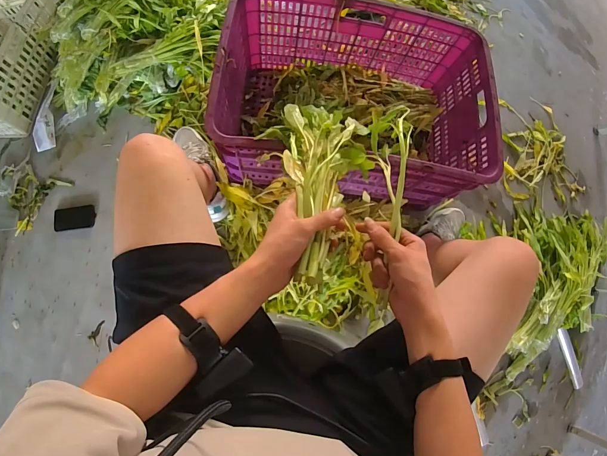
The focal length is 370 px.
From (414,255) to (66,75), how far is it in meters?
1.08

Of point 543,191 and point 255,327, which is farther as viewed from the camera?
point 543,191

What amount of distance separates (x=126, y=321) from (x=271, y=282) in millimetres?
195

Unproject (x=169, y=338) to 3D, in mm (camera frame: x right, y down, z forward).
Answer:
(-141, 115, 356)

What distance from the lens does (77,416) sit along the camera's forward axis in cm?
25.2

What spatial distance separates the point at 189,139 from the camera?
965 mm

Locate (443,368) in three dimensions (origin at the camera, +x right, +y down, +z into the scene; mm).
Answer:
(167, 158, 384)

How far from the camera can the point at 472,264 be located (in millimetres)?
511

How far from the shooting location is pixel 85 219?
96.0cm

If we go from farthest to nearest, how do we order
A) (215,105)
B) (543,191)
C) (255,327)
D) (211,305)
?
(543,191)
(215,105)
(255,327)
(211,305)

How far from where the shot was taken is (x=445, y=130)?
987mm

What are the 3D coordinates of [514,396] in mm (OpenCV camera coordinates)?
(743, 546, 1011)

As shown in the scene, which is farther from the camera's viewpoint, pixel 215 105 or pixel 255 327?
pixel 215 105

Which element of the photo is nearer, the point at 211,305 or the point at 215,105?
the point at 211,305

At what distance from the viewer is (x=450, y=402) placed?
365mm

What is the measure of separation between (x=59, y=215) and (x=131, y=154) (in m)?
0.73

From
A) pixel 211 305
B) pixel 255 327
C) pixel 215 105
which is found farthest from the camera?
pixel 215 105

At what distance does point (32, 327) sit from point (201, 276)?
0.88 meters

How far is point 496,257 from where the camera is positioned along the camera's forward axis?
1.575 ft

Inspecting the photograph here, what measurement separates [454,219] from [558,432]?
97.7 cm

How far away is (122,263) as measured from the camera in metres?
0.43

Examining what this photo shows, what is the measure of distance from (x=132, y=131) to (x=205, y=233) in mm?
720

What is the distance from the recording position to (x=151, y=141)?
459mm
